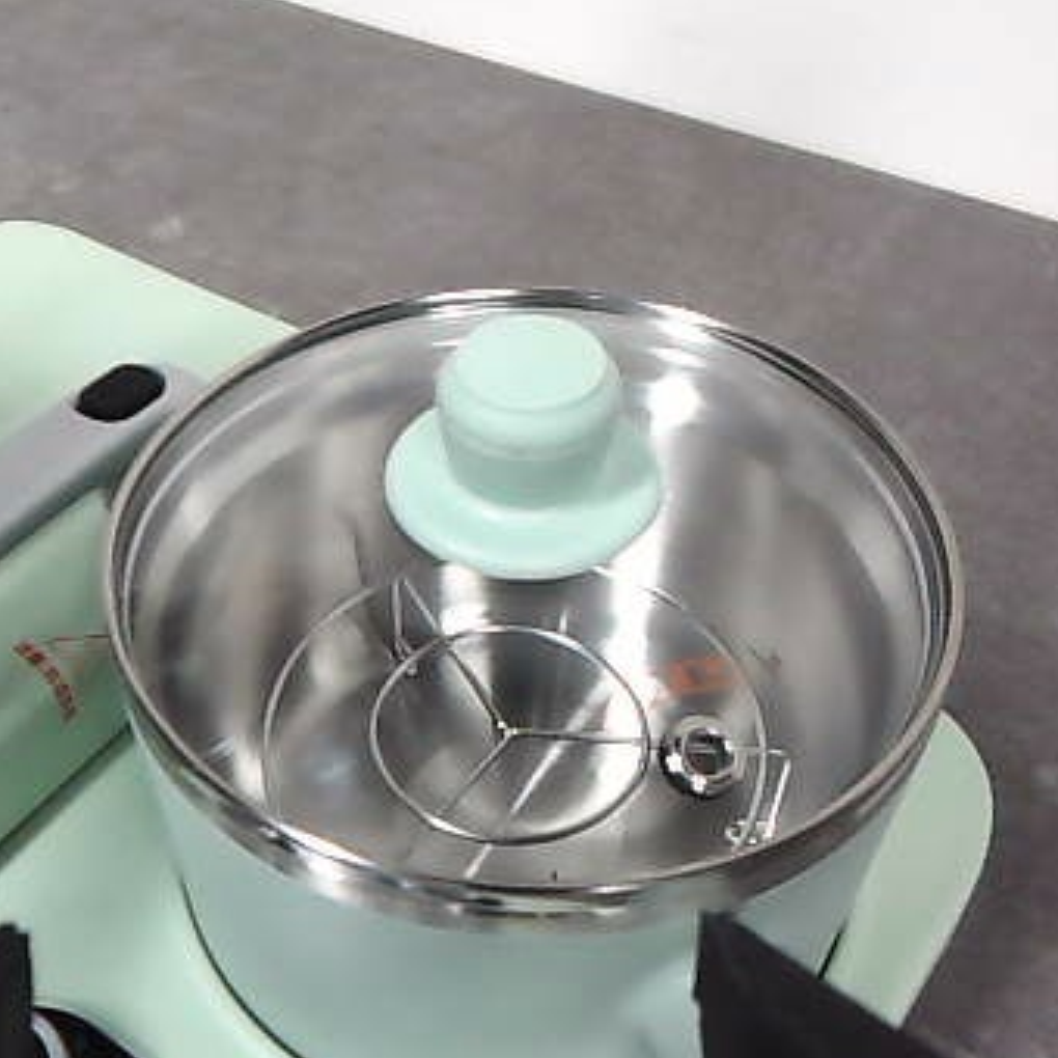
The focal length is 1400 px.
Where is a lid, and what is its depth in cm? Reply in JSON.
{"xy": [412, 518], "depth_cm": 24.2}
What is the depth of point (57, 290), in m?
0.425
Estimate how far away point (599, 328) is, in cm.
29.6
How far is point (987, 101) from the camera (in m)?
0.566
